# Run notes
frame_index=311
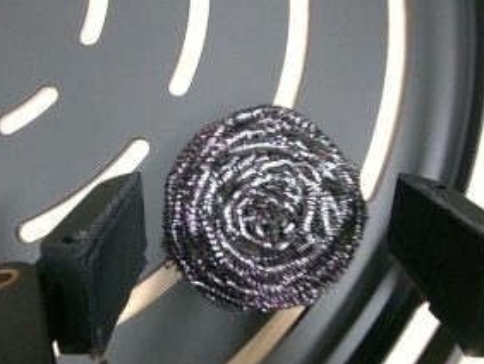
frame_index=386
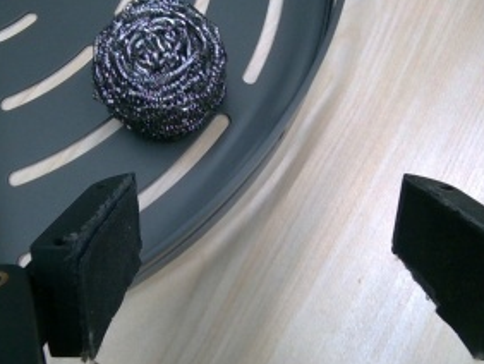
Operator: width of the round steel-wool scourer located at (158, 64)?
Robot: about 2.2 inches
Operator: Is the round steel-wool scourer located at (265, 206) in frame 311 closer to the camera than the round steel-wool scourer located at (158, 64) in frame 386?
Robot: yes
